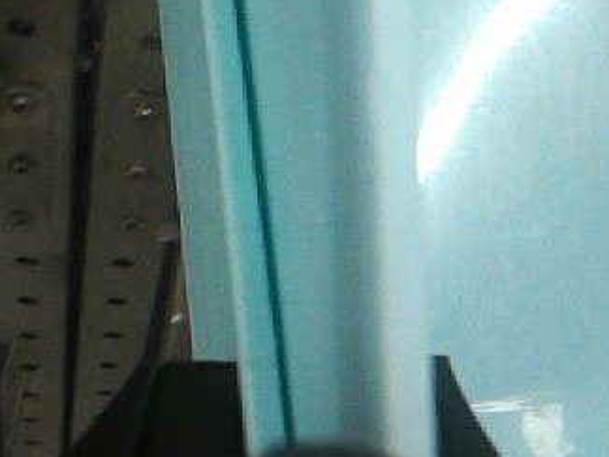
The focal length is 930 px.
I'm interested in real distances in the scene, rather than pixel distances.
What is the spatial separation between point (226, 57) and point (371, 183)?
0.025 meters

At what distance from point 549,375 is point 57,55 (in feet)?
0.971

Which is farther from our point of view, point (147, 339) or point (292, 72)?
point (147, 339)

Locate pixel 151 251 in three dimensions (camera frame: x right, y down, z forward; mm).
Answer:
(-92, 14, 560)

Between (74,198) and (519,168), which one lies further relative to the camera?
(74,198)

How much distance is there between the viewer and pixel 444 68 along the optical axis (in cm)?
17.3

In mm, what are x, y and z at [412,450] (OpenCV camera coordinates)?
(9, 19, 81)

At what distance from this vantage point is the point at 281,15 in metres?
0.087

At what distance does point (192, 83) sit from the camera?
0.117 meters

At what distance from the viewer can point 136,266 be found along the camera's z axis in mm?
572

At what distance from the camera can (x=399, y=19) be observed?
74 millimetres

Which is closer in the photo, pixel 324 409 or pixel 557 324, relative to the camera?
pixel 324 409

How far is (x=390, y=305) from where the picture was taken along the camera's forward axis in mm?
77

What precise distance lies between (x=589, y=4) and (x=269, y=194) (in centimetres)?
12.1

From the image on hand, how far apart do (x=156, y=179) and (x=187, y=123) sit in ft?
1.204

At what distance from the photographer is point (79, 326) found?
625 mm

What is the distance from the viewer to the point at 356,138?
7.7cm

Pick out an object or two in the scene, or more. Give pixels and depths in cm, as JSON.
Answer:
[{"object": "pale blue bin", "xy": [600, 115], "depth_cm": 19.3}]
